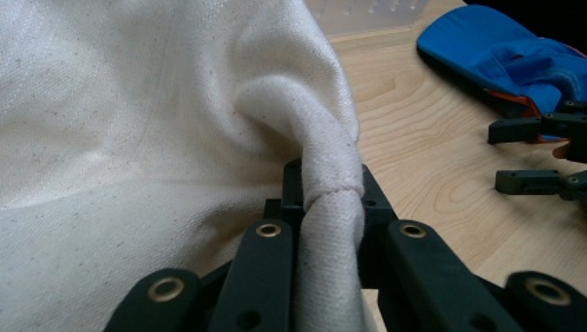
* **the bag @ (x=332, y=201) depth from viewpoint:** 0.075 m
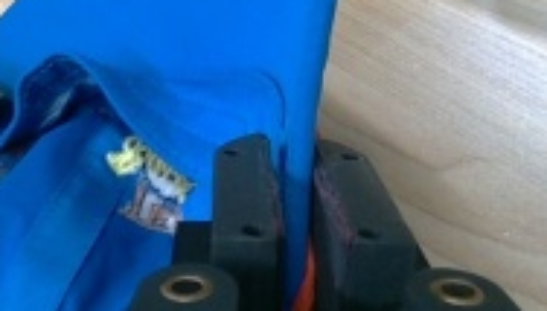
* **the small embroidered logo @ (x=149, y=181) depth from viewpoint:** 0.176 m
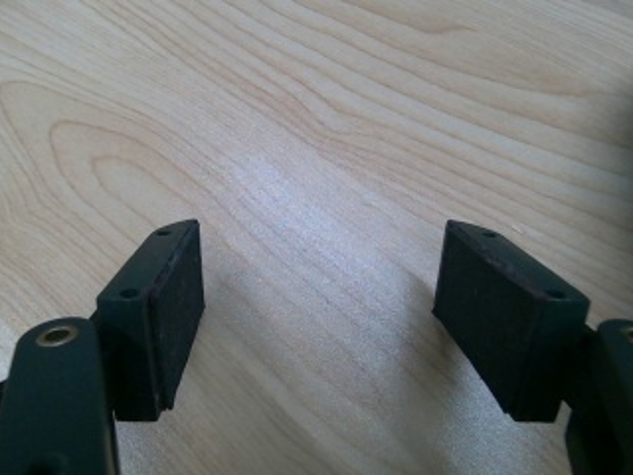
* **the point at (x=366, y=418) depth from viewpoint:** 0.097 m
